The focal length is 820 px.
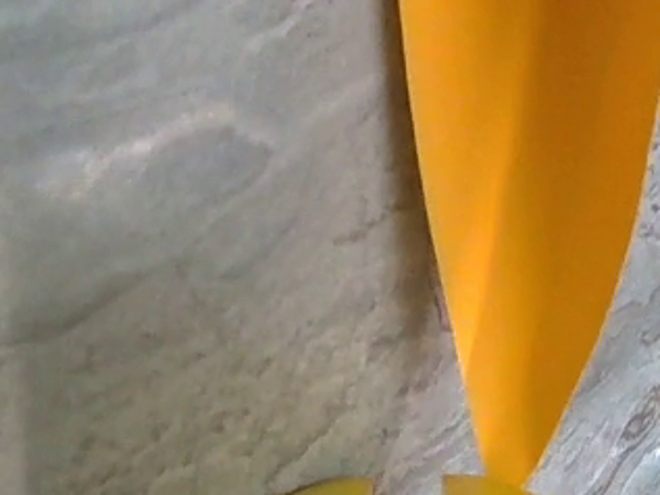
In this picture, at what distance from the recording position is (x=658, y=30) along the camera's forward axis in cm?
6.6

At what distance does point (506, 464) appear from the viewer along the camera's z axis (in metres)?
0.090

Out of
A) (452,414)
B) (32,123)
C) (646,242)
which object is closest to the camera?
(32,123)

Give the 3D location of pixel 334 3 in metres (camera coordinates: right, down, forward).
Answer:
(0.000, -0.021, 0.068)

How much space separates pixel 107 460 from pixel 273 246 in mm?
22

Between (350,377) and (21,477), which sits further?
(350,377)

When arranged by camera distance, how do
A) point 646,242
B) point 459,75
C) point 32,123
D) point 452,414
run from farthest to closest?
point 646,242, point 452,414, point 459,75, point 32,123

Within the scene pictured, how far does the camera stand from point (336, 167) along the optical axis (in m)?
0.075

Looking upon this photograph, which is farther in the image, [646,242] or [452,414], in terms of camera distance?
[646,242]

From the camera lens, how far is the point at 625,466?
0.510ft

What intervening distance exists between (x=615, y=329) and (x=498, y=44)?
0.235 feet

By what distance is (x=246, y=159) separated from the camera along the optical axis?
0.068 m

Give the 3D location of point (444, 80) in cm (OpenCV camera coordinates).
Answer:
(1.1, -1.5, 7.5)

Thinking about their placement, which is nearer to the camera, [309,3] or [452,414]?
[309,3]

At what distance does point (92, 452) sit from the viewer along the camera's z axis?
0.221 feet

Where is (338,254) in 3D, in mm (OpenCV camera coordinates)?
(1, 1, 79)

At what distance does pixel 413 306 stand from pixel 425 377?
1.1 cm

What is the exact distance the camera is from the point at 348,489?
0.085m

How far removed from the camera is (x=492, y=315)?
0.279 ft

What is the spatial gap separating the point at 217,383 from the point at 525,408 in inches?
1.32

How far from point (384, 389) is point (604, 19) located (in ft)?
0.151

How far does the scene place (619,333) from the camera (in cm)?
13.2
